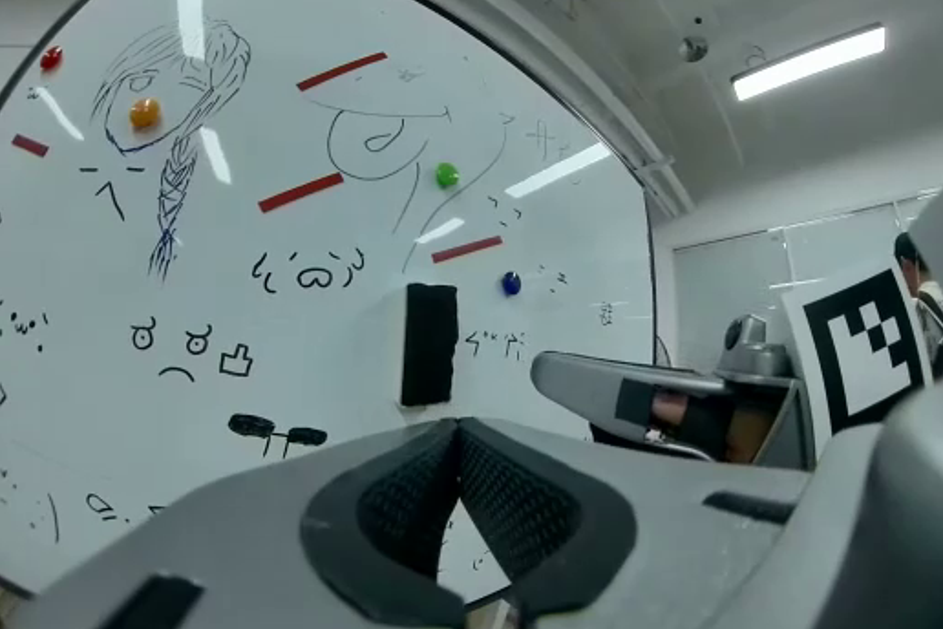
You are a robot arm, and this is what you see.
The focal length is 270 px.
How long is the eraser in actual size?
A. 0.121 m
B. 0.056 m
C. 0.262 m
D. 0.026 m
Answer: A.
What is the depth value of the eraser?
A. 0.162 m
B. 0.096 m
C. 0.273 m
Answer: C.
